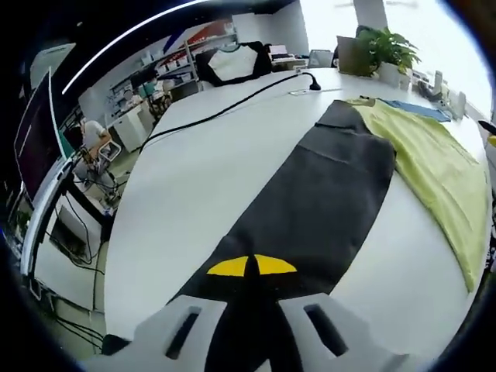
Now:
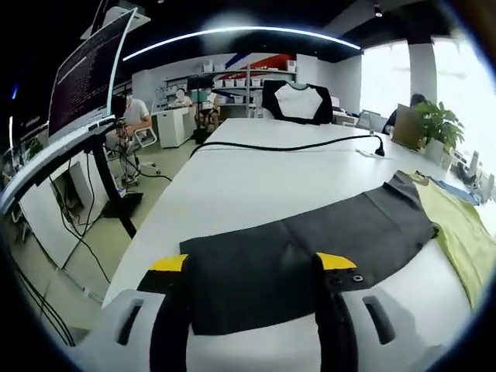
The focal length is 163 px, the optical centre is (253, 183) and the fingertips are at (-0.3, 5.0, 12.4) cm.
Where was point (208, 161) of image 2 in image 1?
[152, 154]
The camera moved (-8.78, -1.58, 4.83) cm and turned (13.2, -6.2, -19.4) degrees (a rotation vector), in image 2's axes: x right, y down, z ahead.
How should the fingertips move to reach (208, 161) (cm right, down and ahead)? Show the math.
In image 1: (152, 154)
Lens distortion: too large to triangulate
Estimated depth ≈ 30.7 cm
Right of the camera ≈ -8.9 cm
Down from the camera ≈ -4.3 cm
Offset = (right, down, depth) − fingertips = (-8.9, -4.3, 30.7) − (-0.3, 5.0, 12.4) = (-8.6, -9.3, 18.3) cm
Between the fingers? no
